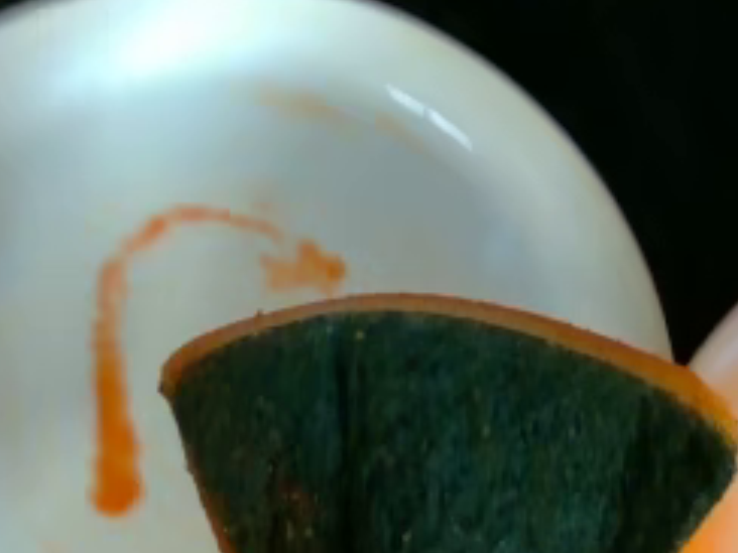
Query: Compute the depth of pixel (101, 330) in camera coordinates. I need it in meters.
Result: 0.216 m
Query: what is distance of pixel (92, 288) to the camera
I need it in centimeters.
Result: 21.8 cm
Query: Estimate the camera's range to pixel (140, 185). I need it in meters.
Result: 0.223 m
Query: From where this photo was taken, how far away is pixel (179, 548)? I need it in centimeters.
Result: 20.7 cm
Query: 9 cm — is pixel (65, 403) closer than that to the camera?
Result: no
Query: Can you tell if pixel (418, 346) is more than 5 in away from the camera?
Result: no
